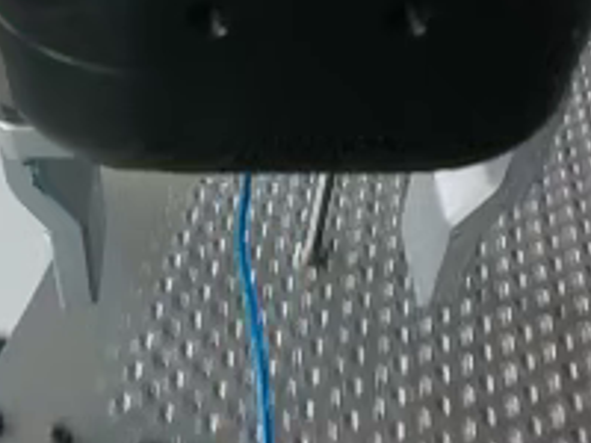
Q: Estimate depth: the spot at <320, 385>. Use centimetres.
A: Depth: 42.0 centimetres.
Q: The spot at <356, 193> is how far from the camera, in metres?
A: Roughly 0.543 metres.
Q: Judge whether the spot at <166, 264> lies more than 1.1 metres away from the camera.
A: no
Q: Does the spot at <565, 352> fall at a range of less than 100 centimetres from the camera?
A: yes
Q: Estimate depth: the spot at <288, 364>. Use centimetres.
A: 42.7 centimetres from the camera.
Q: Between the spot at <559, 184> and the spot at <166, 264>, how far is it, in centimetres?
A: My estimate is 25.9 centimetres.
